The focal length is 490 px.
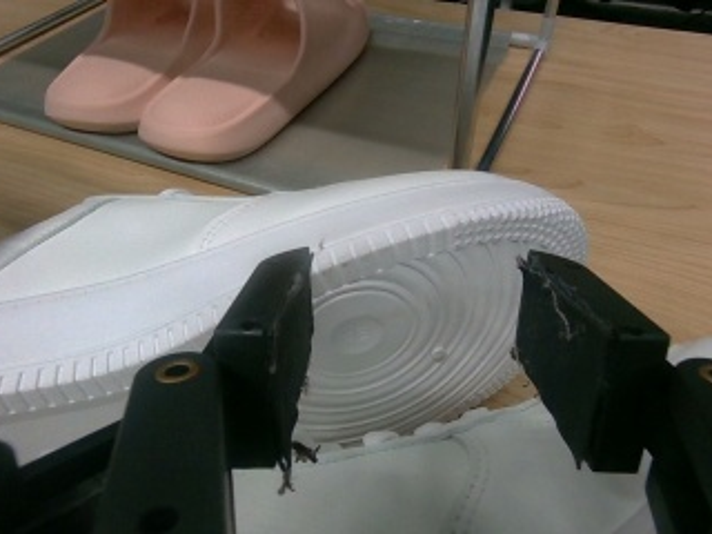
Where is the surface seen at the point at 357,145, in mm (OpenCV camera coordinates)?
(1, -84, 334)

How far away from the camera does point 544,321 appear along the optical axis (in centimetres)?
9.1

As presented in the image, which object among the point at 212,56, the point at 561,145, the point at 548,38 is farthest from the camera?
the point at 548,38

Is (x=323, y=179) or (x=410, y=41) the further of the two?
(x=410, y=41)

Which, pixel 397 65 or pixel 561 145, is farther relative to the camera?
pixel 397 65

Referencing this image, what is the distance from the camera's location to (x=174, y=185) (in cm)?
32.2

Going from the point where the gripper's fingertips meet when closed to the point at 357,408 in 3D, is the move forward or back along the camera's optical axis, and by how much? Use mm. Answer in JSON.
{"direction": "forward", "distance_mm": 66}

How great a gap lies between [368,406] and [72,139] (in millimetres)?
312

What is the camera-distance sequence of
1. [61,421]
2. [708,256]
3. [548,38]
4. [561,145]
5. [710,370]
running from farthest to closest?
[548,38] → [561,145] → [708,256] → [61,421] → [710,370]

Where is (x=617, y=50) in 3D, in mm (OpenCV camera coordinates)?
(226, -188, 410)

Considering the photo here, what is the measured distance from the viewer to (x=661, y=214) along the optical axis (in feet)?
0.915

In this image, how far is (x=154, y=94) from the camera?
0.352 meters

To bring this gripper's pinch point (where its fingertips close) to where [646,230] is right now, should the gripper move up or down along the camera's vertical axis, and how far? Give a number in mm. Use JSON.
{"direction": "up", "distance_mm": 27}

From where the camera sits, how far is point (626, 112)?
0.349 m

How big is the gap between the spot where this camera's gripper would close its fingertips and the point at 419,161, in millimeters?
223

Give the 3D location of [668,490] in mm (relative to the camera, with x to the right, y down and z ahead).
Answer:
(44, 31, 66)

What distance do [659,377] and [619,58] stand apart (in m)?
0.422

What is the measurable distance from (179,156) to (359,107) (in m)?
0.136

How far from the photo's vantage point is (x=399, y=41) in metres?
0.436

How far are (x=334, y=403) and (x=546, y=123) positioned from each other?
0.271 meters

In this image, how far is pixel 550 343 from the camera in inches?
3.48

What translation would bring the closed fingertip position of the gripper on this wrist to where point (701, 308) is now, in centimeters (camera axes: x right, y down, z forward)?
(16.1, 1.4, 12.4)

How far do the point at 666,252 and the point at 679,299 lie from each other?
0.107 ft

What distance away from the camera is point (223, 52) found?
0.375 metres

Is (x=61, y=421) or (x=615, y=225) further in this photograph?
(x=615, y=225)

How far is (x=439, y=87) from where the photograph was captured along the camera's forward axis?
0.380 m

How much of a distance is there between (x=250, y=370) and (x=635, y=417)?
59mm
